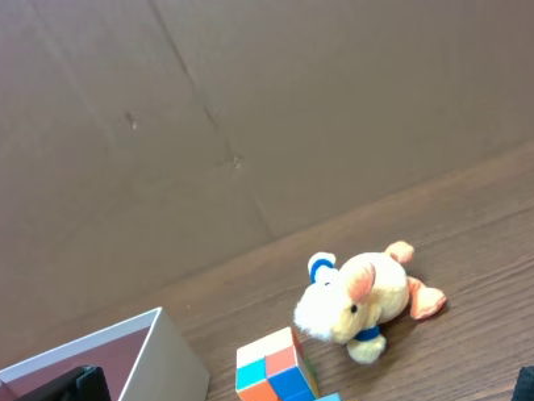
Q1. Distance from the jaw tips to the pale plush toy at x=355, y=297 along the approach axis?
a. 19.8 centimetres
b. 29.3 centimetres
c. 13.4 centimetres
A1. a.

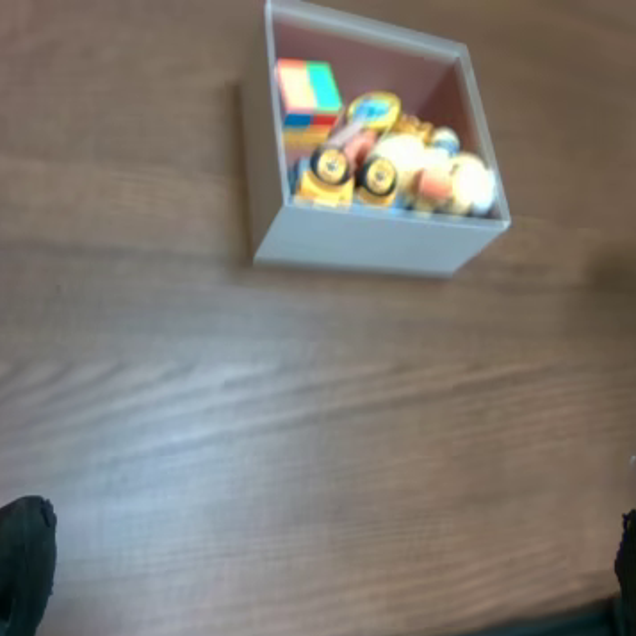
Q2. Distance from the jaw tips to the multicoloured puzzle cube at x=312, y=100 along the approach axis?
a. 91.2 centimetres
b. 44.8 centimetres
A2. b.

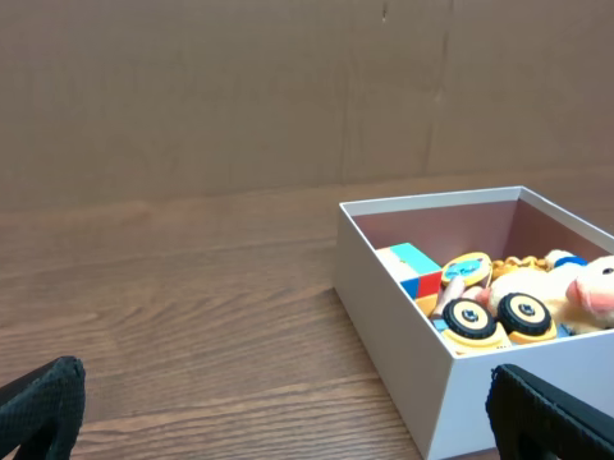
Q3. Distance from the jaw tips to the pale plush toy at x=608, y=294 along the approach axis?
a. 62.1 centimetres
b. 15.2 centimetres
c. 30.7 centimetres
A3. b.

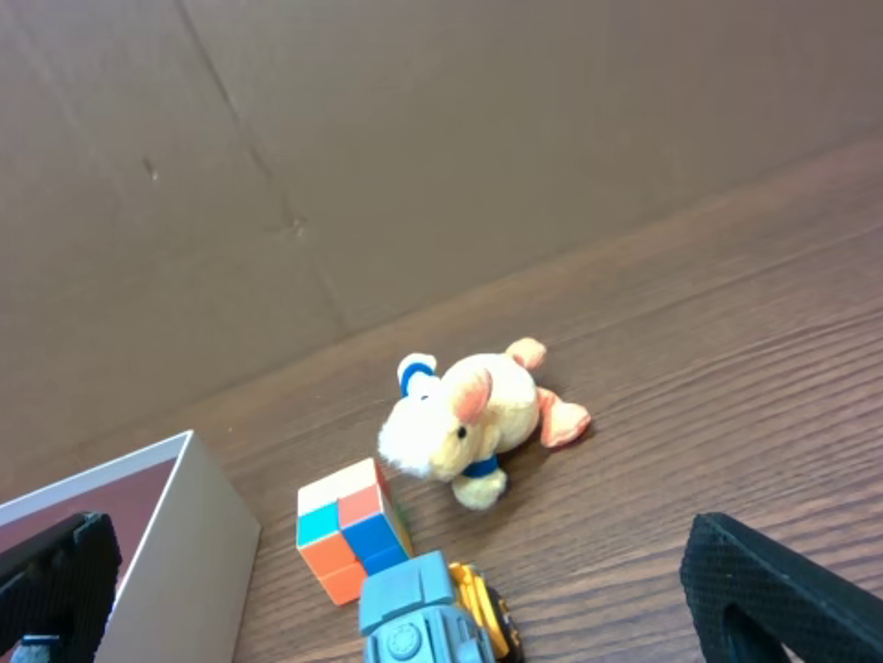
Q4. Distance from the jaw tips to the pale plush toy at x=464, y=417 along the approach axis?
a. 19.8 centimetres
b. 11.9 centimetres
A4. a.

